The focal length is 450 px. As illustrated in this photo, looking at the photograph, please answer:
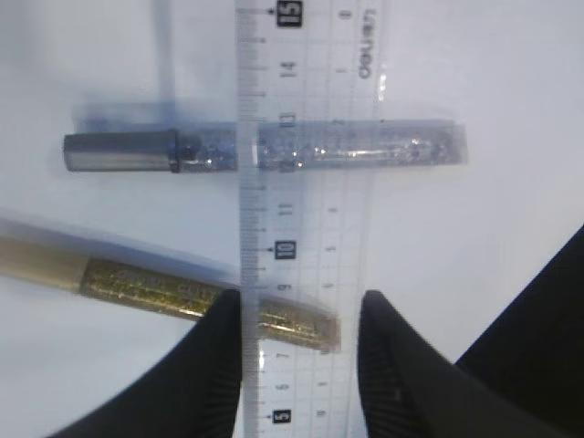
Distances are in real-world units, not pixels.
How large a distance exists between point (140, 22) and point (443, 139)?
0.102 m

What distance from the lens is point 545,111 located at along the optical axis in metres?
0.163

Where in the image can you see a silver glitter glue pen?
(265, 151)

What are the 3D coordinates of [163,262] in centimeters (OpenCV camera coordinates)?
(-4.6, 2.1, 16.1)

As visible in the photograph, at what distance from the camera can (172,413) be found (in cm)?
6.6

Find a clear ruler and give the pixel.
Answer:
(305, 195)

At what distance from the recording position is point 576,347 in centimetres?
20.7

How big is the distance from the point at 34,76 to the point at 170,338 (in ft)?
0.336

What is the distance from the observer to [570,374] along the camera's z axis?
214 millimetres

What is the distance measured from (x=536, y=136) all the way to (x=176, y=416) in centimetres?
15.6

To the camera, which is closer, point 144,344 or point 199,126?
point 199,126

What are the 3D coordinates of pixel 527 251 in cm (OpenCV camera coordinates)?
(9.7, 1.9, 18.7)

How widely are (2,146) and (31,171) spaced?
11 millimetres

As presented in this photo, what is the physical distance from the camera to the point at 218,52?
0.137 meters

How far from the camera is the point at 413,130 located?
0.492ft

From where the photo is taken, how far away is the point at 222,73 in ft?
0.456

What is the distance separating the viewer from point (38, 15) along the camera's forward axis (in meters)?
0.126

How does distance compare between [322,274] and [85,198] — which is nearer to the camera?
[322,274]

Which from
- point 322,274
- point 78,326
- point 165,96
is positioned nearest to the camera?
point 322,274
